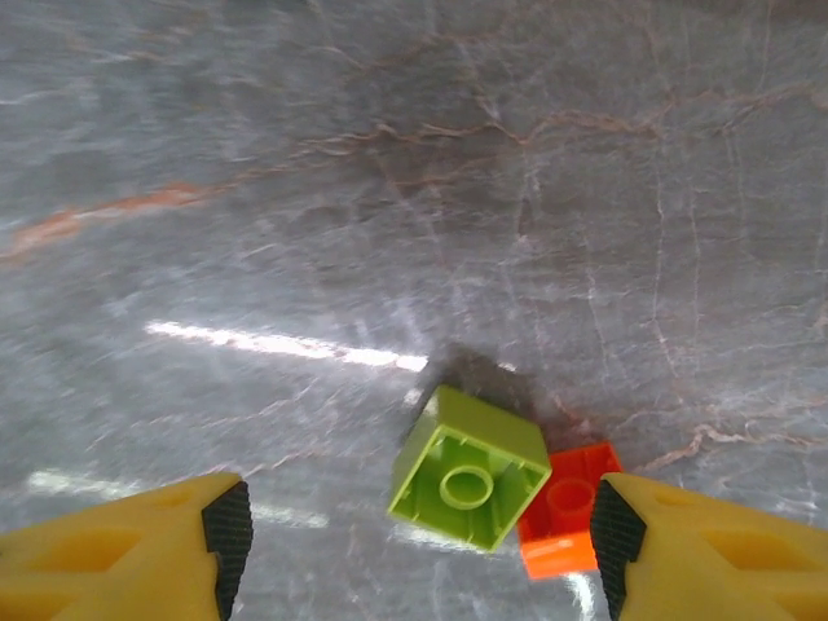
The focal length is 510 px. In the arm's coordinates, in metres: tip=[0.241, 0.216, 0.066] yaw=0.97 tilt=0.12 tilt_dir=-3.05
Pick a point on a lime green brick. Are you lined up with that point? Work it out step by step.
Lime green brick: at (470, 468)
Where the gripper would land: (433, 379)
Error right in the image ≈ 0.010 m
Error up in the image ≈ -0.017 m
Image right, in the arm's axes = (cos(yaw), sin(yaw)) = (cos(0.97), sin(0.97)) = (0.565, 0.825)
Image up, in the arm's axes = (-sin(yaw), cos(yaw)) = (-0.825, 0.565)
Move = error right · image right + error up · image up = 0.010 · (0.565, 0.825) + (-0.017) · (-0.825, 0.565) = (0.020, -0.001) m
Target = tip + move = (0.241, 0.216) + (0.020, -0.001) = (0.261, 0.215) m
Length of the move = √(0.020² + (-0.001)²) = 0.02002 m
Lined up (within 0.02 m)? 0.02002 ≥ 0.02, so no
